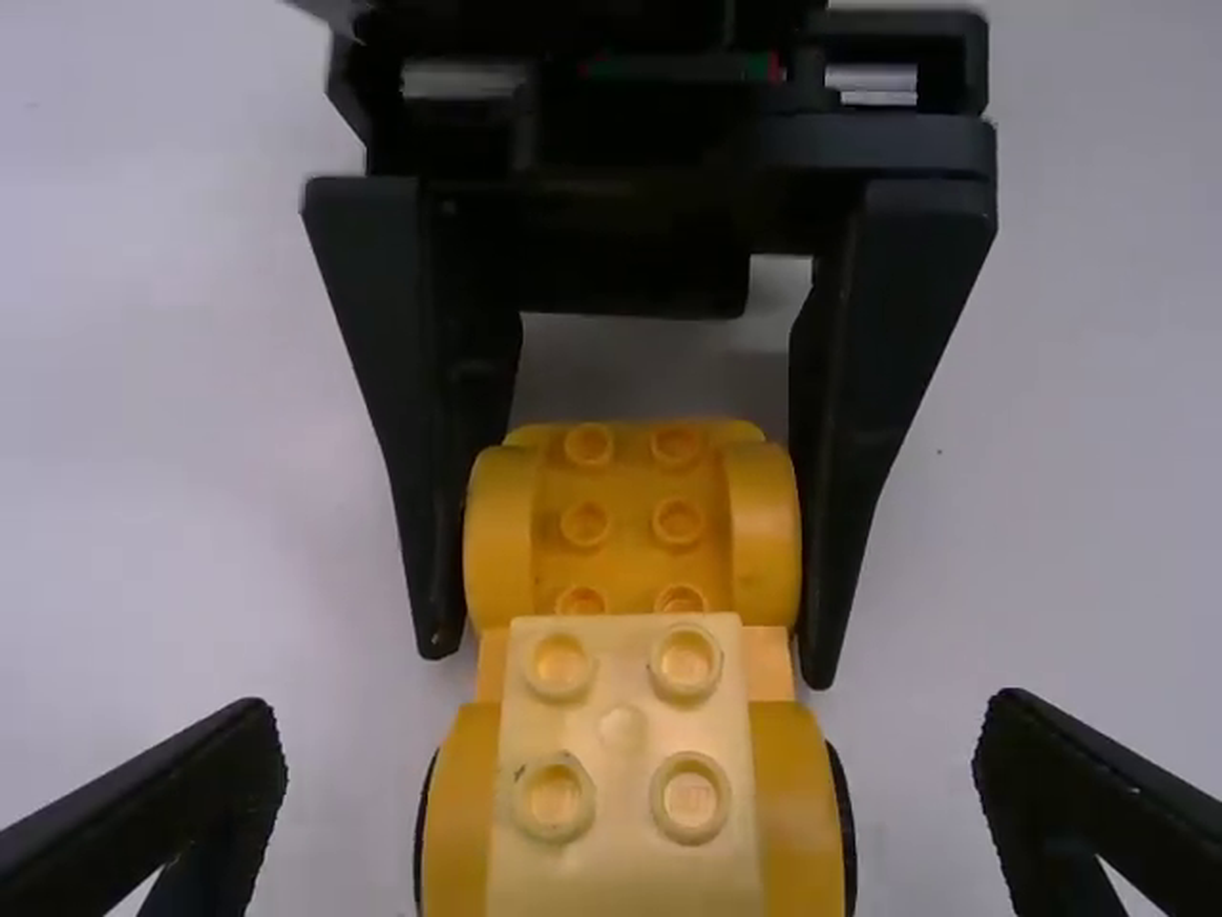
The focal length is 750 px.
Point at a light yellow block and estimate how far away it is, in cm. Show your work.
Location: (625, 768)
Opposite edges: (499, 765), (753, 765)
Span in pixels = 753 - 499 = 254 px
Physical span ≈ 3.3 cm
Distance = focal length * physical span / span in pixels = 750 * 3.3 / 254 = 9.7 cm
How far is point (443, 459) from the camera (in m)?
0.12
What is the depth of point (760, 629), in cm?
12.1
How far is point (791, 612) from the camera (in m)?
0.12
